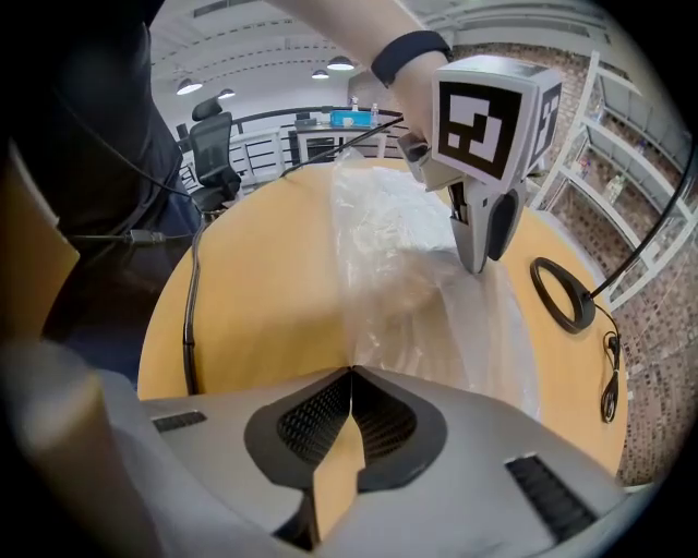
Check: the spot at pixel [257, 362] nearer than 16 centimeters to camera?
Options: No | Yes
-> Yes
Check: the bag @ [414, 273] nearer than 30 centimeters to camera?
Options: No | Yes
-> Yes
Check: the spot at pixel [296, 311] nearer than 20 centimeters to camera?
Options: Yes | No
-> Yes
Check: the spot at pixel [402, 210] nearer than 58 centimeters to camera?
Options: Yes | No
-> Yes
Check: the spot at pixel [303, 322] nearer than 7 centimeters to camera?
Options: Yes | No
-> No
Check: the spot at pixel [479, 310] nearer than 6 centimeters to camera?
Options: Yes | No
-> No
